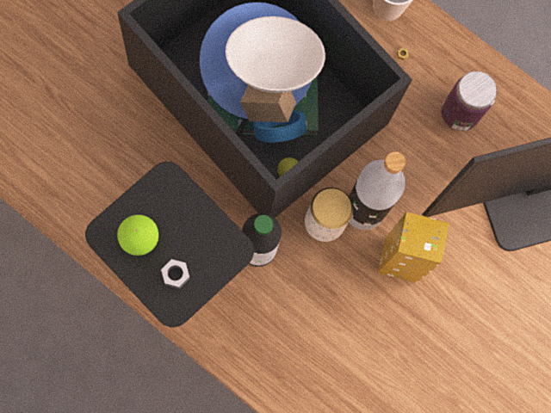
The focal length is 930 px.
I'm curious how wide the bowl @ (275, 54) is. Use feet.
0.5 ft
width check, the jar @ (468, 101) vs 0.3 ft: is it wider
no
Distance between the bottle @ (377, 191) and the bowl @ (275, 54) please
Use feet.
1.0 ft
